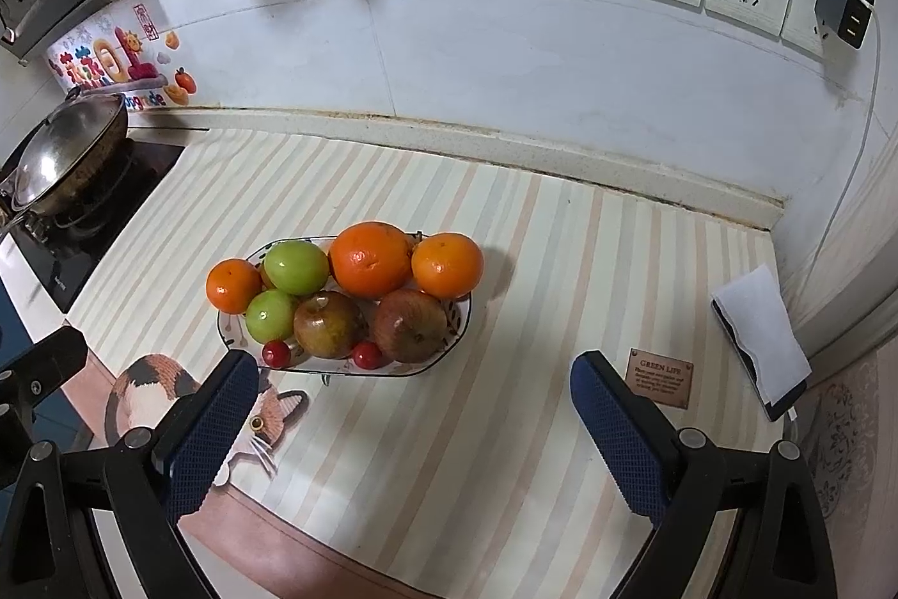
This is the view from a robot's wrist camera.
On a slide of this picture viewed from its reverse side, which way from the brown label at (659, 378) is the brownish fruit at (410, 320), left or right?
Answer: Right
After rotating the image 360 degrees, does the brown label at (659, 378) appear to the left of the brownish fruit at (410, 320)?
Answer: No
